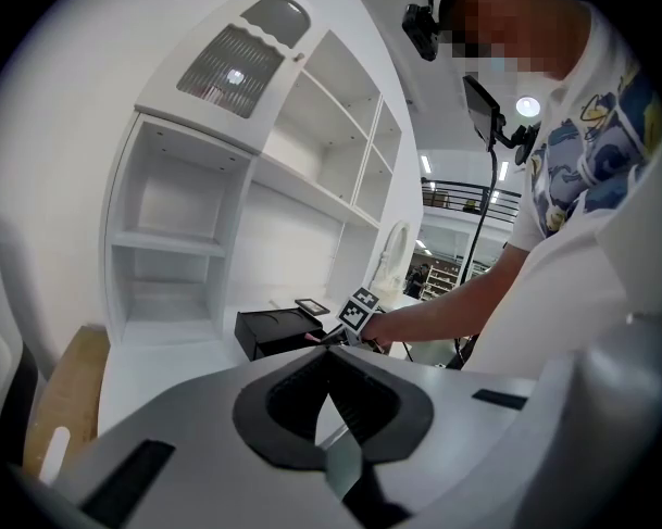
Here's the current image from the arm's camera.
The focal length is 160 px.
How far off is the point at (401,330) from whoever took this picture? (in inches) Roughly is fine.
roughly 12 in
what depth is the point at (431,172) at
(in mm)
roughly 3902 mm
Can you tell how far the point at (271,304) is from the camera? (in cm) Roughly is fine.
roughly 72 cm
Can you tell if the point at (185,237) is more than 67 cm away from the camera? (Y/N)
N
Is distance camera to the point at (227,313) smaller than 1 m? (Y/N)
Y
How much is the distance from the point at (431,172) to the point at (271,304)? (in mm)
roughly 5271 mm
